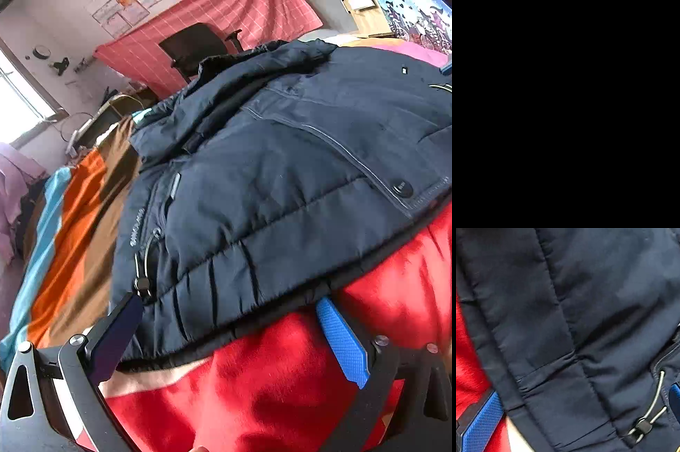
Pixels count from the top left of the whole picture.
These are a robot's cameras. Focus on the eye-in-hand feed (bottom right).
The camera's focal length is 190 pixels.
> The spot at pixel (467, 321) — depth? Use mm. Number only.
87
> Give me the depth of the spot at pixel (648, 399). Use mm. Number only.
125
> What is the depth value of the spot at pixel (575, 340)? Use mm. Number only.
105
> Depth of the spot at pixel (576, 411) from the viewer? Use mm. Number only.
106
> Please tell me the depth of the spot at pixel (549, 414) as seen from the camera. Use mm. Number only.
100
